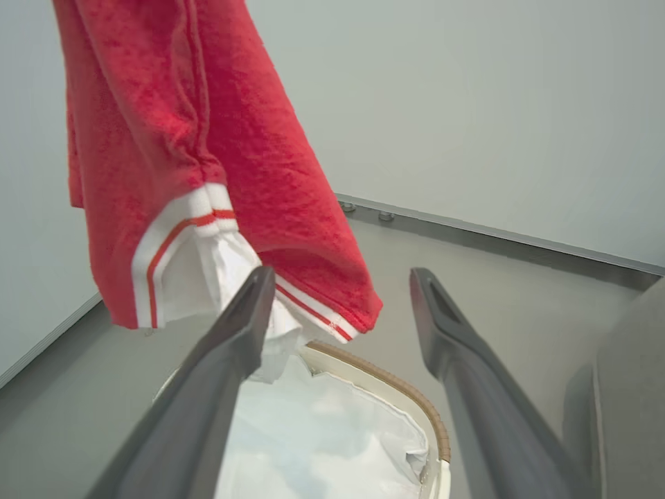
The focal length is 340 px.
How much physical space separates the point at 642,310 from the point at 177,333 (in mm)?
673

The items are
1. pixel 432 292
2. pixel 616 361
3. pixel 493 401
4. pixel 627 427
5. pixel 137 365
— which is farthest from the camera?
pixel 137 365

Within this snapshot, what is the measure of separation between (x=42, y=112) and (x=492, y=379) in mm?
599

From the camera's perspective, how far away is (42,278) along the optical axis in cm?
49.5

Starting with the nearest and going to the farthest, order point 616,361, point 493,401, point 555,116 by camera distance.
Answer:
point 493,401
point 616,361
point 555,116

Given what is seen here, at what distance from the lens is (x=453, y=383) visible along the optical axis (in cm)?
7.3

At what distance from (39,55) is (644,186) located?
873mm

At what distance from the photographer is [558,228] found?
23.88 inches

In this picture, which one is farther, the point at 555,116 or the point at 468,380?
the point at 555,116

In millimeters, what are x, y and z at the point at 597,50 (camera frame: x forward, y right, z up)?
(431, 347, 261)

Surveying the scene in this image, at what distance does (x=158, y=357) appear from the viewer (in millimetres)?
582

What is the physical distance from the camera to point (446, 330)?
0.081 m

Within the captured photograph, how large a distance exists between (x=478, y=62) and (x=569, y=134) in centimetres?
17.6

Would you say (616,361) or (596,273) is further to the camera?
(596,273)

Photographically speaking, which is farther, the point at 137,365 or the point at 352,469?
the point at 137,365

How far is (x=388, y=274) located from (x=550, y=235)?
0.996 ft

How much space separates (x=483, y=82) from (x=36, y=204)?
2.216ft

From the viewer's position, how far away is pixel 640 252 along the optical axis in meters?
0.570

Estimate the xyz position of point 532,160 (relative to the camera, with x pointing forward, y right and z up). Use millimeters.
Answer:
(553, 327, 145)

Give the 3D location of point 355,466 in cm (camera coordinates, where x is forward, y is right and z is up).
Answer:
(40.2, 2.7, -26.0)

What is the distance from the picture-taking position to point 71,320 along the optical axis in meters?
0.552

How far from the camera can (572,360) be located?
537 millimetres

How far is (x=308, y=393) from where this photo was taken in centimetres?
44.4
